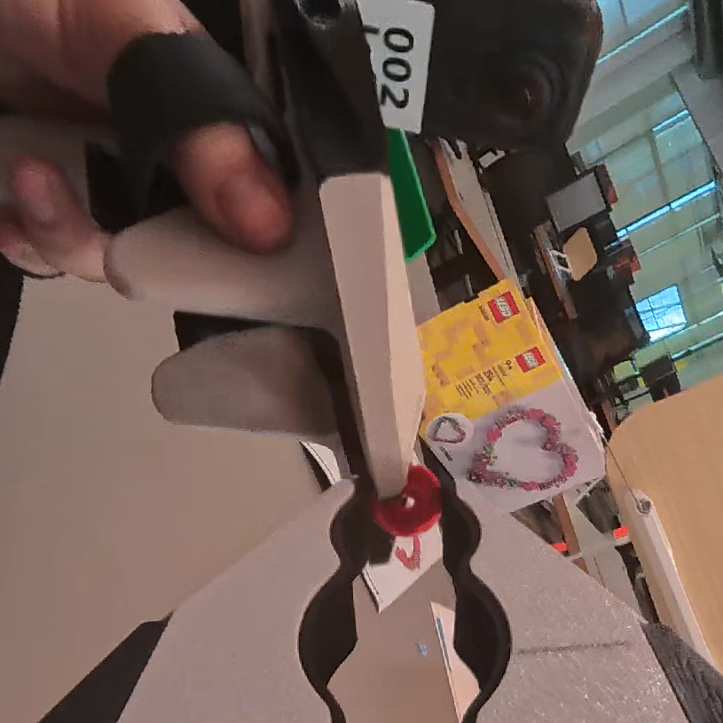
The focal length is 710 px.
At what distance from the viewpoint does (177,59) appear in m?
0.169

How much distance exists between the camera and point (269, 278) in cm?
15.8

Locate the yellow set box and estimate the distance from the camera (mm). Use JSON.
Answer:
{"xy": [487, 353], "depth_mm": 621}

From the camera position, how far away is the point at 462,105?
25.5cm

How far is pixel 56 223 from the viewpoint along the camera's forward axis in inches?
7.88

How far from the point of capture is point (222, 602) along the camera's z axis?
0.096 meters
